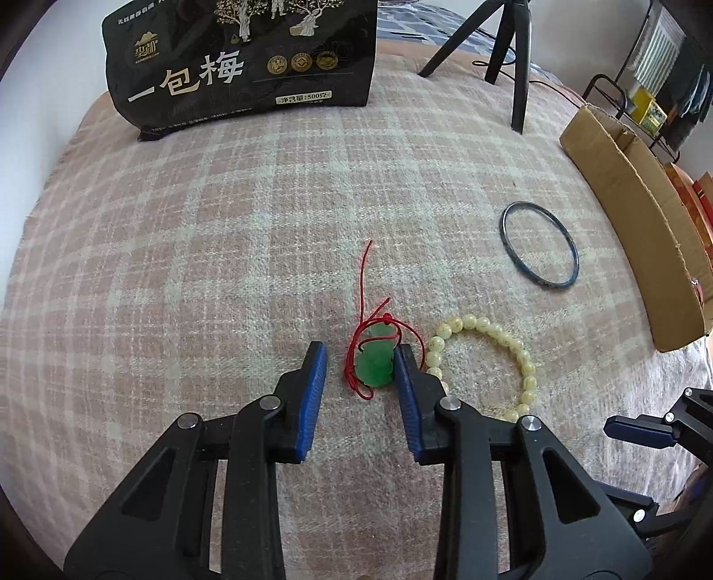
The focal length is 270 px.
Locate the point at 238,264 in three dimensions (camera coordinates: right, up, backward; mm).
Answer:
(-62, 9, -134)

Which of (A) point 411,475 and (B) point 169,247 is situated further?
(B) point 169,247

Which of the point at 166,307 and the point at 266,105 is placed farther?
the point at 266,105

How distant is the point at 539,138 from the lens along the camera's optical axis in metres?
0.222

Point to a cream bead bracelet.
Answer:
(467, 320)

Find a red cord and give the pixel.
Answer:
(350, 366)

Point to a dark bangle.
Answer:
(574,258)

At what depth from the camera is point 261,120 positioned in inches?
7.49

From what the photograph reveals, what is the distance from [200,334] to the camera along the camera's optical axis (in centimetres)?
11.7

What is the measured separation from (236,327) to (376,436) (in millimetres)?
82

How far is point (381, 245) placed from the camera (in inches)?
5.70

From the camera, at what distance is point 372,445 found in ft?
0.342

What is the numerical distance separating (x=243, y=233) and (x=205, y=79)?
0.502 ft

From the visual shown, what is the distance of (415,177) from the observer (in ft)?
0.554

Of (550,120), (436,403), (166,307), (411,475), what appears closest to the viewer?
(436,403)

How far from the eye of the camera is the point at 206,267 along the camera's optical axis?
0.434 ft

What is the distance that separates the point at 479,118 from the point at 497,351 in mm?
222

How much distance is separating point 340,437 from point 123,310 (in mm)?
139

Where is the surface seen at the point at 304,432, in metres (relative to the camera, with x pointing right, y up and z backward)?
(-0.015, -0.043, -0.069)

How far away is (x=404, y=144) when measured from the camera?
0.602 feet
